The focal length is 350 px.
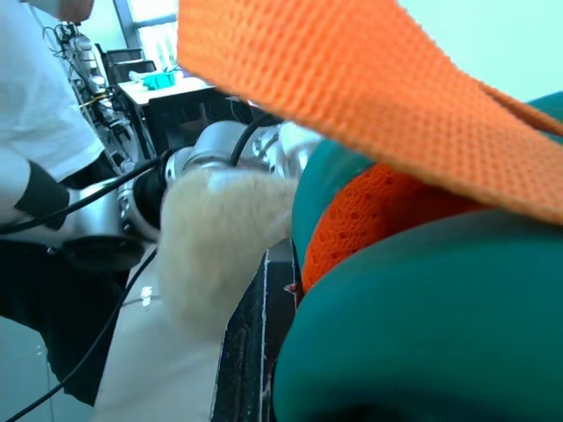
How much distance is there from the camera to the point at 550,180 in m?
0.045

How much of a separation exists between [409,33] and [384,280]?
0.034 meters

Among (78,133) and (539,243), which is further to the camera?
(78,133)

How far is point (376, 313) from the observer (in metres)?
0.052

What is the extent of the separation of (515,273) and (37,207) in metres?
0.319

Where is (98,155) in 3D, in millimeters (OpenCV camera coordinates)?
(-398, -124, 766)

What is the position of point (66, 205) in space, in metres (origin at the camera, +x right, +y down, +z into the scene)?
(-0.178, -0.005, 0.291)

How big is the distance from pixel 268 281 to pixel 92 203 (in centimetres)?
27.9

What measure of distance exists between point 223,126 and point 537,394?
0.889 ft

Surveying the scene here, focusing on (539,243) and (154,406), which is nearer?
(539,243)

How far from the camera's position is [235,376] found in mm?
61

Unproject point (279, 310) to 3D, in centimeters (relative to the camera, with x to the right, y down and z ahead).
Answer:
(0.0, 1.8, 6.4)

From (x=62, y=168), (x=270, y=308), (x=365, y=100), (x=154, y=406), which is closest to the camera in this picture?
(x=365, y=100)

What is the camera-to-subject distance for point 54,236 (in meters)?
0.295

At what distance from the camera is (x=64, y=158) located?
0.715m

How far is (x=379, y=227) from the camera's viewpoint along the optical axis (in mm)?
62

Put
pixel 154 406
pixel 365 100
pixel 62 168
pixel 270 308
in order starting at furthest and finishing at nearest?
pixel 62 168, pixel 154 406, pixel 270 308, pixel 365 100

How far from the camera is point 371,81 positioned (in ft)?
0.140

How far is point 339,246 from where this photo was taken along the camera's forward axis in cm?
6.3

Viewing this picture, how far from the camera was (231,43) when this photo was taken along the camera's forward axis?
4.5 centimetres

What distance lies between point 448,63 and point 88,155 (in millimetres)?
834

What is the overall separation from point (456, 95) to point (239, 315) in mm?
52

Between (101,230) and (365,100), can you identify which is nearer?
(365,100)
